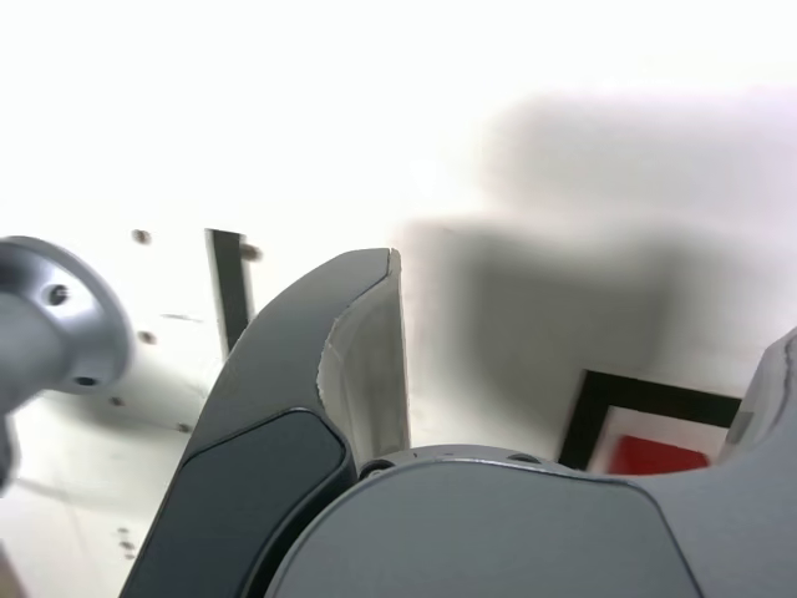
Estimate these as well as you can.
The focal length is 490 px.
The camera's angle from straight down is 31 degrees.
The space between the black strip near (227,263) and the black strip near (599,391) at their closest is 17.4 centimetres.
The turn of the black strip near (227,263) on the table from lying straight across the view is 88 degrees.
